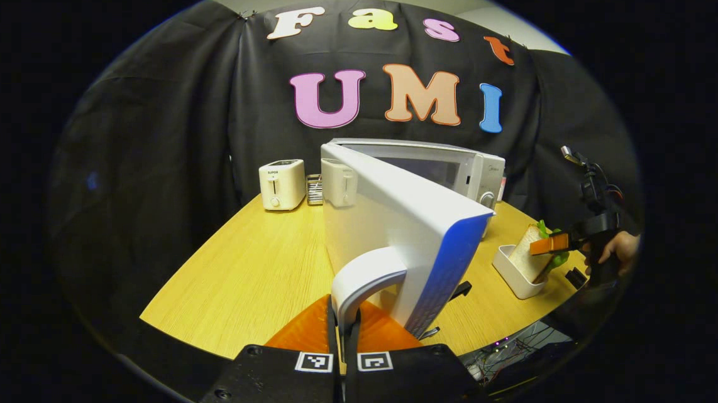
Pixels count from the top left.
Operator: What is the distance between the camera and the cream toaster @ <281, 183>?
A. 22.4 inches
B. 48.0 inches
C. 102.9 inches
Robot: A. 22.4 inches
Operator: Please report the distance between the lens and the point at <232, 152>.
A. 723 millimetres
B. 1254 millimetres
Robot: A. 723 millimetres
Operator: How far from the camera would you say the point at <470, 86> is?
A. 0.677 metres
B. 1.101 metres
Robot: A. 0.677 metres
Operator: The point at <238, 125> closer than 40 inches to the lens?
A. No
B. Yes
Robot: B. Yes
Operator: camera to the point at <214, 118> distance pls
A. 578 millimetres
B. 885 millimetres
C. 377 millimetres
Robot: A. 578 millimetres
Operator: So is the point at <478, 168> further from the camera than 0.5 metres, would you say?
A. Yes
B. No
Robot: B. No
